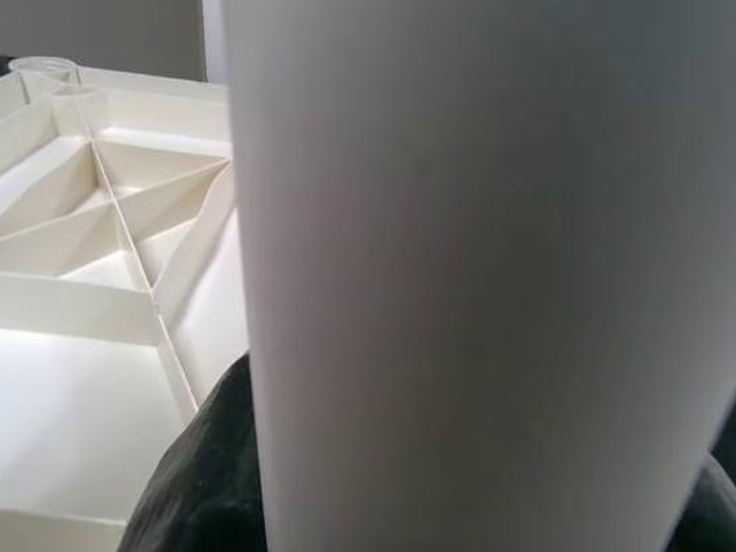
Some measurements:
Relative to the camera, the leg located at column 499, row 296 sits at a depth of 48 millimeters.
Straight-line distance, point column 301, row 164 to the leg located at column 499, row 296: 21 millimeters.
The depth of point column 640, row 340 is 50 millimeters.
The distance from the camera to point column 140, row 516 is 60 millimeters.
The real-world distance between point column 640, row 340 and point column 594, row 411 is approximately 8 millimeters.
